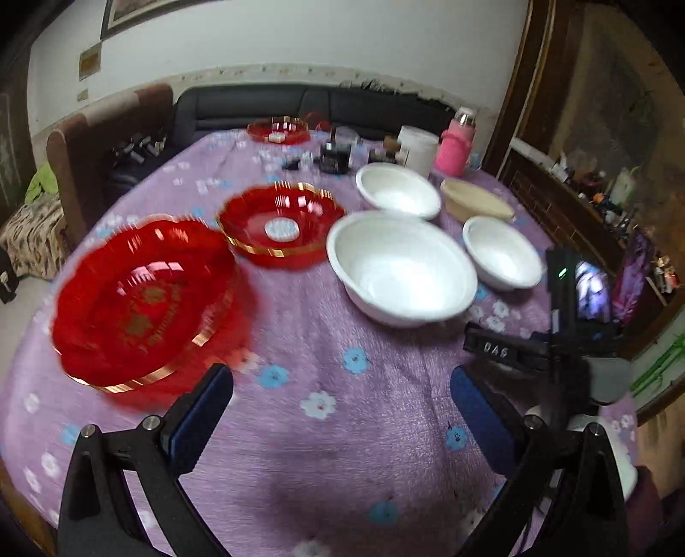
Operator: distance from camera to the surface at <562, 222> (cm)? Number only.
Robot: 81.8
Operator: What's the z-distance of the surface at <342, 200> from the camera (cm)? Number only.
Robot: 44.4
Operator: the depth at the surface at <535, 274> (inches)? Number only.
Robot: 12.5
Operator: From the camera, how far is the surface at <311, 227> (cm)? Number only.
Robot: 37.1
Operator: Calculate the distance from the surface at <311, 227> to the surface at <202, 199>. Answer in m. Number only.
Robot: 0.206
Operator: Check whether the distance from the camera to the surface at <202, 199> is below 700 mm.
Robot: yes
